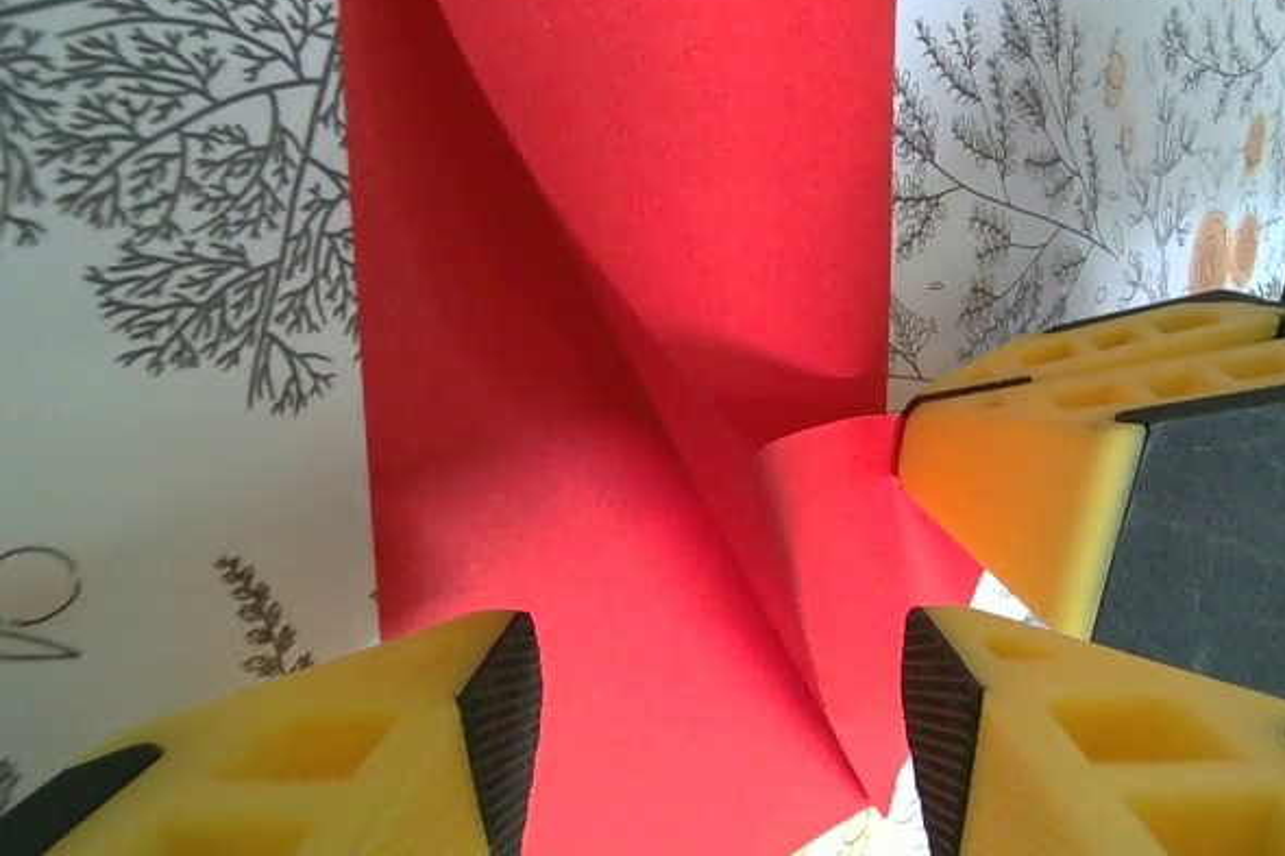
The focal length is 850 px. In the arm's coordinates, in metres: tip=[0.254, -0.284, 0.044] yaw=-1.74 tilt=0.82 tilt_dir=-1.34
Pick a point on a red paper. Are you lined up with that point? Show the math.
Red paper: pixel (617, 18)
Going straight down, the gripper lands at: (562, 564)
Gap right in the picture: about 0.010 m
Gap up in the picture: about 0.072 m
Picture right, in the arm's axes = (cos(yaw), sin(yaw)) = (cos(-1.74), sin(-1.74)) = (-0.168, -0.986)
Picture up, in the arm's axes = (-sin(yaw), cos(yaw)) = (0.986, -0.168)
Move = gap right * picture right + gap up * picture up = 0.010 * (-0.168, -0.986) + 0.072 * (0.986, -0.168) = (0.069, -0.022) m
New position = tip + move = (0.254, -0.284) + (0.069, -0.022) = (0.323, -0.306) m
Length of the move = sqrt(0.069^2 + (-0.022)^2) = 0.072 m
Lined up (within 0.02 m)? 0.072 >= 0.02, so no
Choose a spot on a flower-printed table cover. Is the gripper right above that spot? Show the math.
Flower-printed table cover: pixel (1120, 127)
Going straight down, the gripper lands at: (562, 564)
Gap right in the picture: about 0.174 m
Gap up in the picture: about 0.065 m
Picture right, in the arm's axes = (cos(yaw), sin(yaw)) = (cos(-1.74), sin(-1.74)) = (-0.168, -0.986)
Picture up, in the arm's axes = (-sin(yaw), cos(yaw)) = (0.986, -0.168)
Move = gap right * picture right + gap up * picture up = 0.174 * (-0.168, -0.986) + 0.065 * (0.986, -0.168) = (0.035, -0.182) m
New position = tip + move = (0.254, -0.284) + (0.035, -0.182) = (0.289, -0.466) m
Length of the move = sqrt(0.035^2 + (-0.182)^2) = 0.185 m
Lined up (within 0.02 m)? 0.185 >= 0.02, so no
